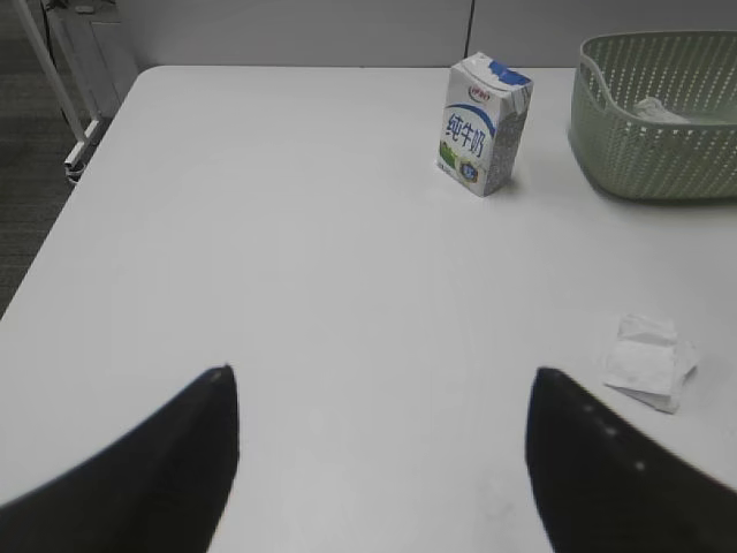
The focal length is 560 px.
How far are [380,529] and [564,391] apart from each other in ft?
0.856

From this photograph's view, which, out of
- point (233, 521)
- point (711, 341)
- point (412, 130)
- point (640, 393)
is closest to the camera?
point (233, 521)

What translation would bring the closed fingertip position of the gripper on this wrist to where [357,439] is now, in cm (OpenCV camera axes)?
(-1.2, 8.3, 24.4)

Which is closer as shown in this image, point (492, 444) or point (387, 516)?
point (387, 516)

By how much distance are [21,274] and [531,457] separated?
1488 millimetres

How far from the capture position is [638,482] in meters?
0.077

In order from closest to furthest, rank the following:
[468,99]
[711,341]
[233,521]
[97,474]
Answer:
1. [97,474]
2. [233,521]
3. [711,341]
4. [468,99]

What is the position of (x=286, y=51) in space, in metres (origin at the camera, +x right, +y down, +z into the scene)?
(-0.101, -0.244, 0.664)

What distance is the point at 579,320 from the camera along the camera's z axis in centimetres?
42.8

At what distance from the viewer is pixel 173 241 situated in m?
0.484

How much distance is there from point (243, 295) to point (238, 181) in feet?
0.459

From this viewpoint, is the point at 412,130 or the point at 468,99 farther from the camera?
the point at 412,130

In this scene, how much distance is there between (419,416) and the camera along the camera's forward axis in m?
0.375

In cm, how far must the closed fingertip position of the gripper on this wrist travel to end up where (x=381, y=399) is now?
27.1

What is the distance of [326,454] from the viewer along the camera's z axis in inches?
14.08

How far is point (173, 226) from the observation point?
49.6 centimetres

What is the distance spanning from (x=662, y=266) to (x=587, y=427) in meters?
0.424

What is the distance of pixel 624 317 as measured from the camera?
16.16 inches

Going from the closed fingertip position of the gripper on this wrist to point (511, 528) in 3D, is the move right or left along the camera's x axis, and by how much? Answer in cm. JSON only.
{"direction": "right", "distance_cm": 7.8}

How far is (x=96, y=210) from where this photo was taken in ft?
1.672

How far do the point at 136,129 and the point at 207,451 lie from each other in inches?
22.17

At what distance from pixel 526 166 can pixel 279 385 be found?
1.057 ft

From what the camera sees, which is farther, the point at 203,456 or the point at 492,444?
the point at 492,444

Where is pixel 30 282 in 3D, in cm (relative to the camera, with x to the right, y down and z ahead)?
(-27.2, 1.8, 45.3)

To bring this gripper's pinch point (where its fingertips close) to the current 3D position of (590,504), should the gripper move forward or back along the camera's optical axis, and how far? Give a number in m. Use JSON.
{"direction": "back", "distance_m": 0.030}

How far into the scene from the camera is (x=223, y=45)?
0.662 m

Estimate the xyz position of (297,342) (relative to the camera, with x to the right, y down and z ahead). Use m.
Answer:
(-0.055, 0.061, 0.414)
